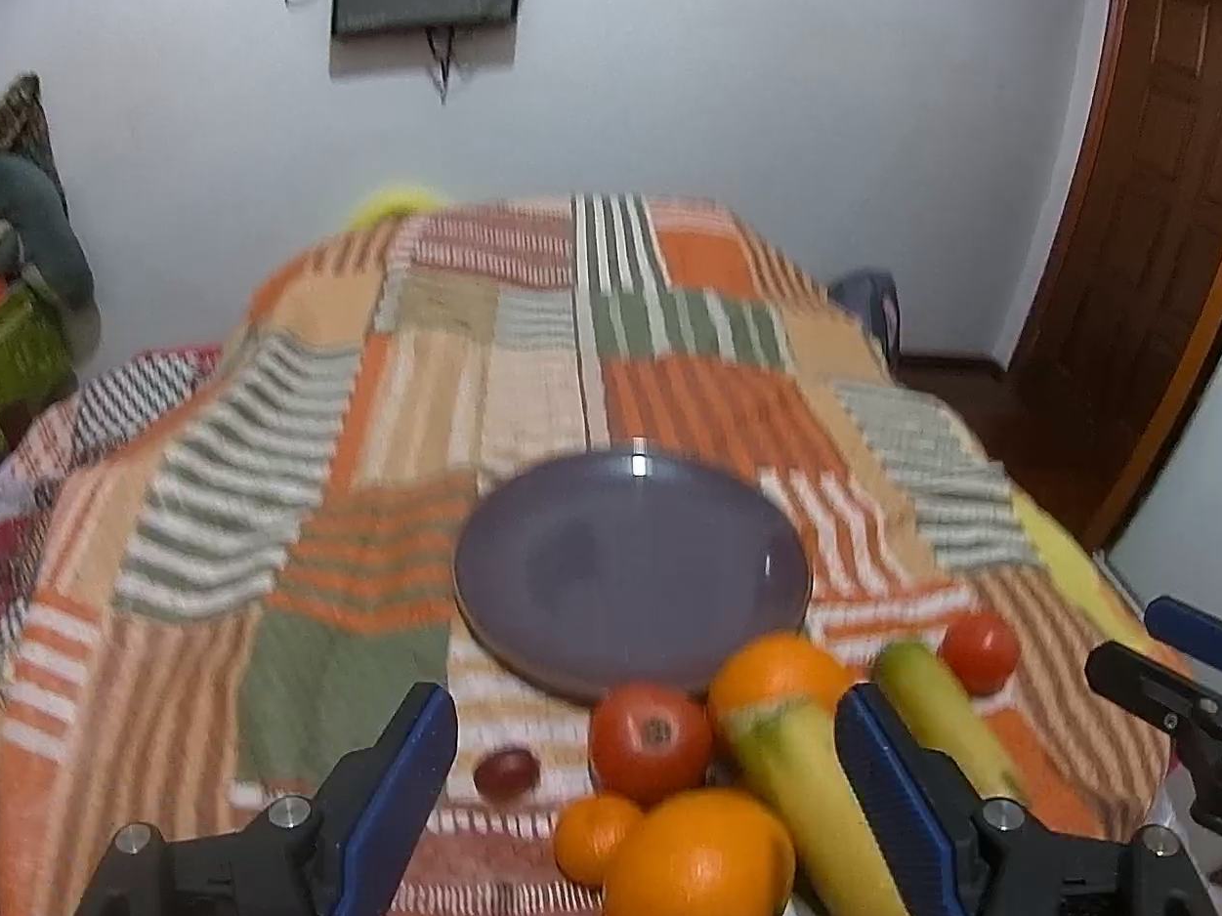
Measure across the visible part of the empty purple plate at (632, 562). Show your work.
Actual span ≈ 19.2 cm
Opposite edges: (457, 596), (805, 551)
Apparent span = √((805 - 457)² + (596 - 551)²) = 351 px
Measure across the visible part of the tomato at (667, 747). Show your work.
Actual span ≈ 4.8 cm
Opposite edges: (588, 747), (714, 747)
Apparent span = 714 - 588 = 126 px
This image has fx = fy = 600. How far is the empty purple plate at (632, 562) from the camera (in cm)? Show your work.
Distance = focal length × actual span / apparent span = 600 × 19.2 / 351 = 32.8 cm
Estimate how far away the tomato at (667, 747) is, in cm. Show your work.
Distance = focal length × actual span / apparent span = 600 × 4.8 / 126 = 22.9 cm
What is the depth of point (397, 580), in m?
0.313
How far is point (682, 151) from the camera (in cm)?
126.7
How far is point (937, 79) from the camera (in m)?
1.222
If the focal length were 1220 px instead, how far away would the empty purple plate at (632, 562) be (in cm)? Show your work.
Distance = focal length × actual span / apparent span = 1220 × 19.2 / 351 = 66.7 cm
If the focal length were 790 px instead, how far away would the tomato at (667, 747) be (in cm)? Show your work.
Distance = focal length × actual span / apparent span = 790 × 4.8 / 126 = 30.1 cm
